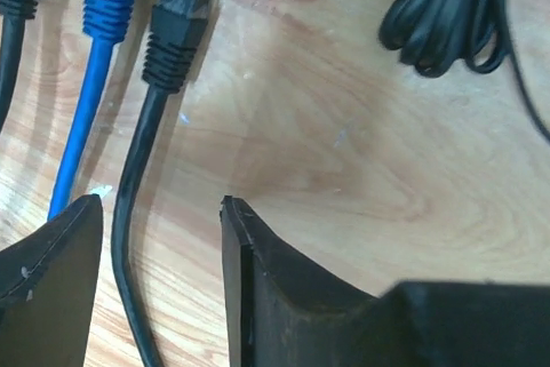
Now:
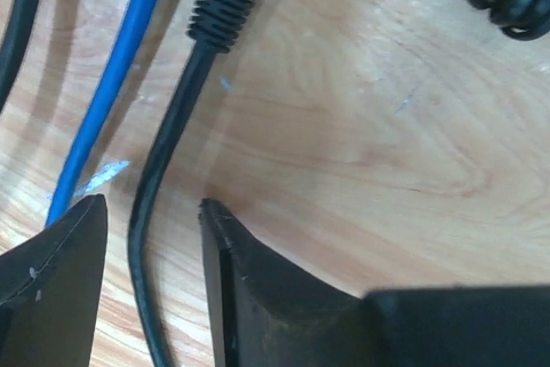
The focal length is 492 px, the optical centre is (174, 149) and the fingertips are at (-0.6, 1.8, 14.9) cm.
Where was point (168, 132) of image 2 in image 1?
[134, 160]
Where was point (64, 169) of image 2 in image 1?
[54, 190]
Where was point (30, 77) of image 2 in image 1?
[27, 114]
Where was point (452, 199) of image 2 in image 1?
[398, 223]
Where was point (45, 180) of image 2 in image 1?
[43, 201]
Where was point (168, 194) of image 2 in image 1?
[144, 215]
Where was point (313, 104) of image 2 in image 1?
[261, 136]
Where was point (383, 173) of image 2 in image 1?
[331, 198]
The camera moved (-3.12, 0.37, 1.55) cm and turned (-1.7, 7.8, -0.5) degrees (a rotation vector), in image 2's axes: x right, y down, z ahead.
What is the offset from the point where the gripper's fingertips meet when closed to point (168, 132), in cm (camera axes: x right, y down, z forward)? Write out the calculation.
In image 1: (134, 160)
Lens distortion: small
Corrected for the turn = (134, 160) rotated by (1.7, -7.8, 0.5) degrees = (65, 145)
Parallax in x = 65 - 168 = -103 px
Pixels from centre = 65 - 174 = -109 px
Depth = (focal length × move right - pixels from centre × move ahead) / parallax = (492 × (-3.12) - (-109) × 1.55) / (-103) = (-1535.04 - (-168.95)) / (-103) = -1366.09 / (-103) = 13.3 cm
Right of the camera = (x - centre x) × depth / focal length = (168 - 174) × 13.3 / 492 = -0.2 cm
Down from the camera = (y - centre y) × depth / focal length = (132 - 149) × 13.3 / 492 = -0.5 cm
From the fingertips = (right, down, depth) - fingertips = (-0.2, -0.5, 13.3) - (-0.6, 1.8, 14.9) = (0.4, -2.3, -1.6) cm
If I closed now, would that point be between the fingertips? no
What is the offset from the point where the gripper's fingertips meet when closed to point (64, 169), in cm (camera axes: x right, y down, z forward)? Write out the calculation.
In image 1: (54, 190)
Lens distortion: small
Corrected for the turn = (54, 190) rotated by (1.7, -7.8, 0.5) degrees = (-20, 175)
Parallax in x = -20 - 64 = -84 px
Pixels from centre = -20 - 174 = -194 px
Depth = (focal length × move right - pixels from centre × move ahead) / parallax = (492 × (-3.12) - (-194) × 1.55) / (-84) = (-1535.04 - (-300.7)) / (-84) = -1234.34 / (-84) = 14.7 cm
Right of the camera = (x - centre x) × depth / focal length = (64 - 174) × 14.7 / 492 = -3.3 cm
Down from the camera = (y - centre y) × depth / focal length = (169 - 149) × 14.7 / 492 = 0.6 cm
From the fingertips = (right, down, depth) - fingertips = (-3.3, 0.6, 14.7) - (-0.6, 1.8, 14.9) = (-2.7, -1.2, -0.2) cm
If I closed now, would that point be between the fingertips? maybe
